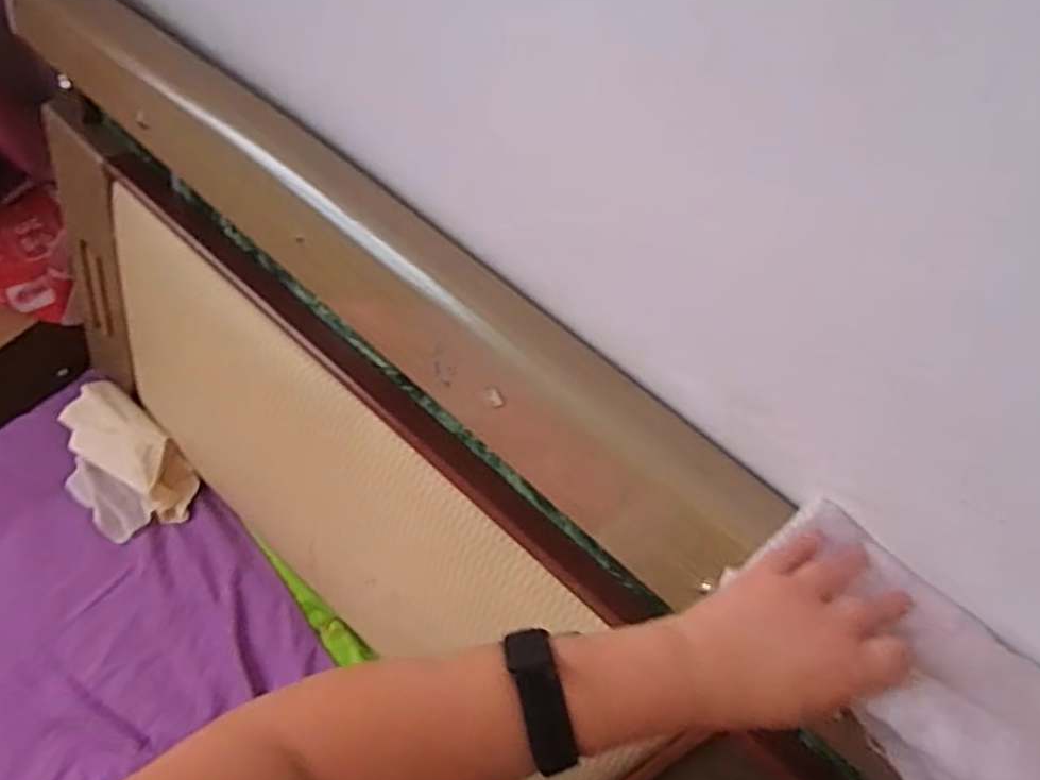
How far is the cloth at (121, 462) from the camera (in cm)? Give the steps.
Edge pixels: (80, 386), (183, 522)
Physical size ≈ 20.9 cm
Size in the image = √((183 − 80)² + (522 − 386)²) = 171 px
Focal length ≈ 800 px
Depth = focal length × physical size ÷ size in the image = 800 × 20.9 ÷ 171 = 97.8 cm
